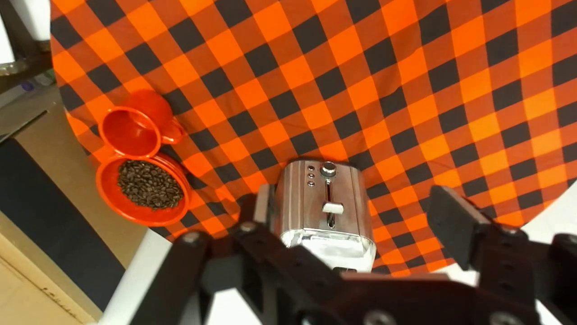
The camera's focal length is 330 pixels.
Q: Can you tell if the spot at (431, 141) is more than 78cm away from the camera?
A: no
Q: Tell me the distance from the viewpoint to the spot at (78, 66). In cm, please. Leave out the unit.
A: 53.1
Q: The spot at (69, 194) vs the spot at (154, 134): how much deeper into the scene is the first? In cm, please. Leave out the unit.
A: 40.5
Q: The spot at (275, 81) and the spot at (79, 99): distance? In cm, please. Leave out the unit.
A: 34.1
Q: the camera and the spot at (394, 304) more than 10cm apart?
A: no
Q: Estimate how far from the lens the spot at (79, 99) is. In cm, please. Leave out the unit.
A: 56.8
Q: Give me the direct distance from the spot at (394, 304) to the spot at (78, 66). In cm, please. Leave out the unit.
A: 60.8
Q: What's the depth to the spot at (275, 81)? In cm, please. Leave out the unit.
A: 52.6
